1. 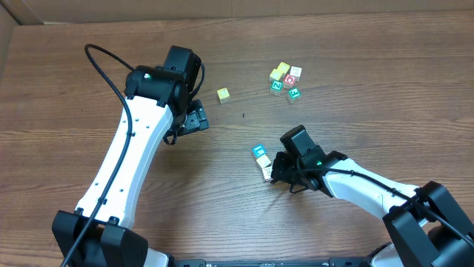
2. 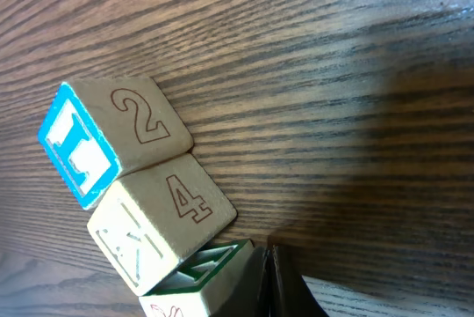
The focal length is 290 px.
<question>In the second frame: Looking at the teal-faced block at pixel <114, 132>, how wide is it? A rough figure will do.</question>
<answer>4 centimeters</answer>
